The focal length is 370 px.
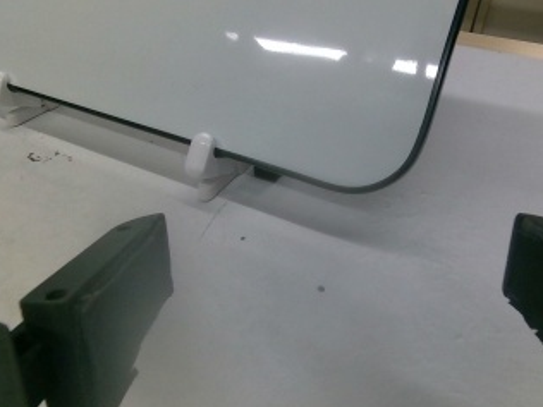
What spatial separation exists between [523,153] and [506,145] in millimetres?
12

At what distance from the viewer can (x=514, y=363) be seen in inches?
4.96

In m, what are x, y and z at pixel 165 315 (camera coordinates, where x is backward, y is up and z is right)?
(-0.154, -0.045, -0.042)

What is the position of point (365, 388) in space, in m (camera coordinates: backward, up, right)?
(-0.126, -0.064, 0.032)

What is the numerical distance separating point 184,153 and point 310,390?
15.5 centimetres

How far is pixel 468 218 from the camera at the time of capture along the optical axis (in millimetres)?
177

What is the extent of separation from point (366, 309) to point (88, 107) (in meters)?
0.193

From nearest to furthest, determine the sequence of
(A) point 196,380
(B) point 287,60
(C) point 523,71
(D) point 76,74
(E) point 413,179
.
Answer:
(A) point 196,380 < (B) point 287,60 < (E) point 413,179 < (D) point 76,74 < (C) point 523,71

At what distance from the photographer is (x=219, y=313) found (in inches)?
5.98

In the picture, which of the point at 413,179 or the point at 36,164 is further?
the point at 36,164

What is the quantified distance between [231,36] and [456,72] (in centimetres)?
20.2

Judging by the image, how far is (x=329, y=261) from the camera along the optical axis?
0.165 metres

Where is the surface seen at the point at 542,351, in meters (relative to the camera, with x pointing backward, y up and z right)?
(-0.128, -0.055, 0.100)

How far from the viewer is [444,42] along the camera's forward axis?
0.140 meters

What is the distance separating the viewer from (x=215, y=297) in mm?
157

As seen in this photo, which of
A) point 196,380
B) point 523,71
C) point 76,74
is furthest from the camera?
point 523,71

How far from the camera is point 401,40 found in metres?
0.147

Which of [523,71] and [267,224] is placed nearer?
[267,224]

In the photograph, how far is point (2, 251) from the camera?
0.187m

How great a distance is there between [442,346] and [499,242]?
63 mm

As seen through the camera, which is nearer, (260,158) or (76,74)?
(260,158)

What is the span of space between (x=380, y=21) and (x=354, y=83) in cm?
2.7

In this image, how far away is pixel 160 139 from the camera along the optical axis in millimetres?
245
